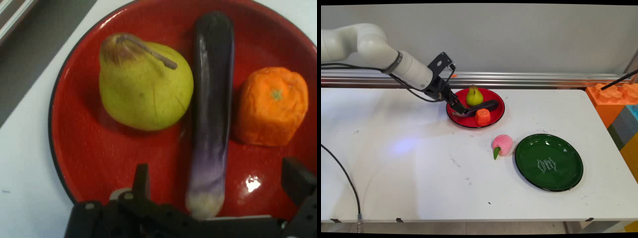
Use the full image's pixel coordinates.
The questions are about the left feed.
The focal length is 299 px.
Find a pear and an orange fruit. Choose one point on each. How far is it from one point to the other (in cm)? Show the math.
Pear: pixel (143, 84), depth ≈ 21.3 cm
Orange fruit: pixel (271, 106), depth ≈ 23.2 cm
Gap in the image plane ≈ 9.9 cm
Depth gap = 23.2 − 21.3 = 1.9 cm
Straight-line distance = √(gap in the image plane² + depth gap²) = √(9.9² + 1.9²) = 10.1 cm
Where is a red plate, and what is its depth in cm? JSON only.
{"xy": [93, 149], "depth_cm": 26.5}
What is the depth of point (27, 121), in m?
0.279
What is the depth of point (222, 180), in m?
0.231
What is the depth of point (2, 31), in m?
0.408
